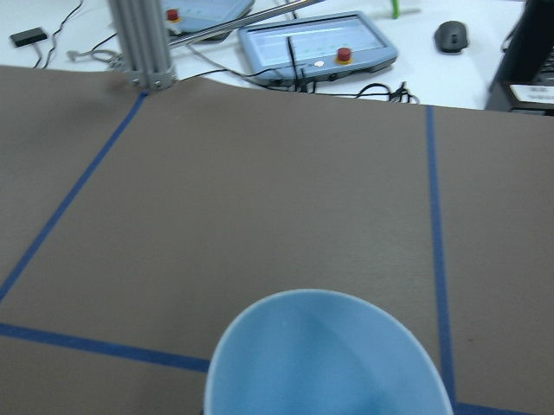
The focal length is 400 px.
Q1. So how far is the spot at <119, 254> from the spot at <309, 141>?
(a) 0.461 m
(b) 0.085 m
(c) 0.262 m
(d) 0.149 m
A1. c

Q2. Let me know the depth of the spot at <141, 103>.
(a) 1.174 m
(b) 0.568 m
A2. b

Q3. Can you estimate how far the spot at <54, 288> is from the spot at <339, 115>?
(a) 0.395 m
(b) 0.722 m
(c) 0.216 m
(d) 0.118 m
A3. a

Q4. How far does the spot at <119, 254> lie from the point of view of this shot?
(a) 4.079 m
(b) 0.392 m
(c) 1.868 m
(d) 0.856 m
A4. b

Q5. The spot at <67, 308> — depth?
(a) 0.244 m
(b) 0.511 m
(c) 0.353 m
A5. c

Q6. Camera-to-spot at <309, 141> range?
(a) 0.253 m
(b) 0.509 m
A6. b

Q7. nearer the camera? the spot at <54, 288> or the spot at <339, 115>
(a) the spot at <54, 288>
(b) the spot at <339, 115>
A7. a

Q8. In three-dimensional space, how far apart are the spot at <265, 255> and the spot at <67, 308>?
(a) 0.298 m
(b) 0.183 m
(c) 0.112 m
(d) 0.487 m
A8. b

